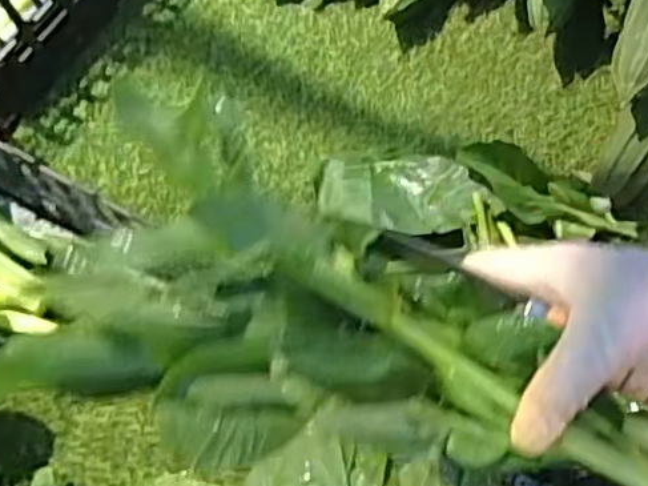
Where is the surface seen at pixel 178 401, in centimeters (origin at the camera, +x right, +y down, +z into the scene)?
(-5.3, 5.9, 33.5)

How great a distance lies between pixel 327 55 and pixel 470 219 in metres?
0.23

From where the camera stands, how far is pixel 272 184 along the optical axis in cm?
65.8

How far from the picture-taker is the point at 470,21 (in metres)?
0.70

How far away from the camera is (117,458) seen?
1.832ft

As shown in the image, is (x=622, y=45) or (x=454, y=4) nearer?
(x=622, y=45)

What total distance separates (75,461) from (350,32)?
403 mm

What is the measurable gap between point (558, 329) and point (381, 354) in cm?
7.9

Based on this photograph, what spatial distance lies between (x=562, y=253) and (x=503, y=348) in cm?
5.0

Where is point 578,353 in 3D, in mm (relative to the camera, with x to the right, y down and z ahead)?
(105, 45, 326)

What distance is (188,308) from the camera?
387 millimetres

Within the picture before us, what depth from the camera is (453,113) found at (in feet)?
2.17

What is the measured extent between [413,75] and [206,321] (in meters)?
0.37

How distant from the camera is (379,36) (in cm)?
71.3

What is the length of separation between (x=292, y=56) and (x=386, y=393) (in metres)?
0.44

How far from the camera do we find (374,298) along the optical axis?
34.8 cm

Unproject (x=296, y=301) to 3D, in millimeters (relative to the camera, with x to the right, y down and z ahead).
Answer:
(-10, 24, 355)

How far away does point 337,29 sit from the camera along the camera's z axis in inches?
28.43

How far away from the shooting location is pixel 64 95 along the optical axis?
723mm
